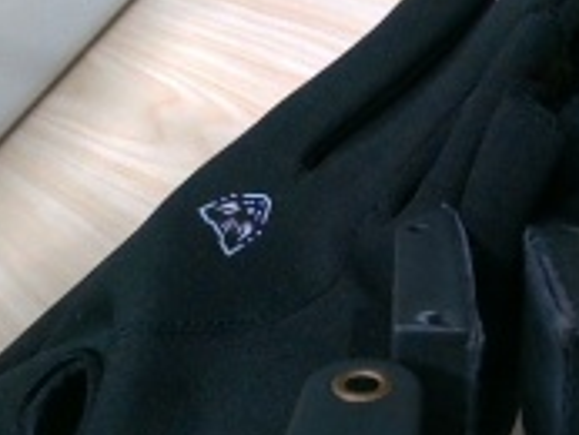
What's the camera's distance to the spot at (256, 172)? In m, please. 0.149 meters.
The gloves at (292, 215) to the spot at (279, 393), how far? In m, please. 0.038 meters.
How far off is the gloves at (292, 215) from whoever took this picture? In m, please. 0.137 meters.
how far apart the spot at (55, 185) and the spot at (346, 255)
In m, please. 0.271 meters.
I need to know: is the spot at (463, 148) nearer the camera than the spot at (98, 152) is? Yes.
